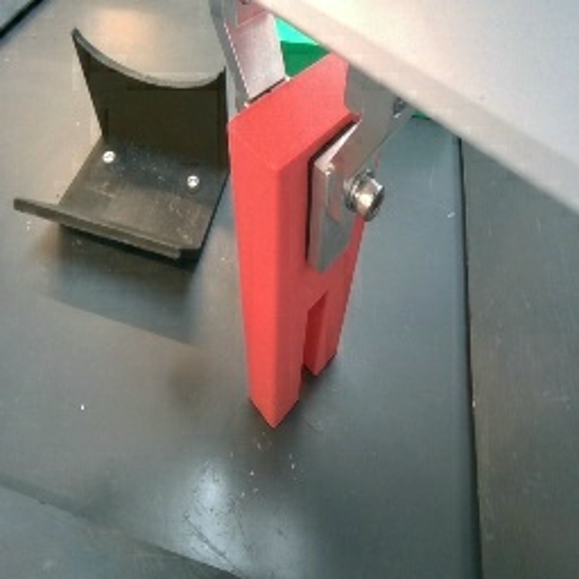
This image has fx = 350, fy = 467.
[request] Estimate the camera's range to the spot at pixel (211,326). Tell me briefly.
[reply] Looks like 9.9 inches.
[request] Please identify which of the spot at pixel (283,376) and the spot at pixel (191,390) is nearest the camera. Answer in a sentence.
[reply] It's the spot at pixel (283,376).
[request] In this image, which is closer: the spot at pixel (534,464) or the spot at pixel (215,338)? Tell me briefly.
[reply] Going with the spot at pixel (534,464).
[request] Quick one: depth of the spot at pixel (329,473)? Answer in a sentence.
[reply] I'd estimate 8.4 inches.
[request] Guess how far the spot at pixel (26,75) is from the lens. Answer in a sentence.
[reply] I'd estimate 14.1 inches.
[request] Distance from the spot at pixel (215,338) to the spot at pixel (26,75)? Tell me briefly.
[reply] About 12.2 inches, straight-line.
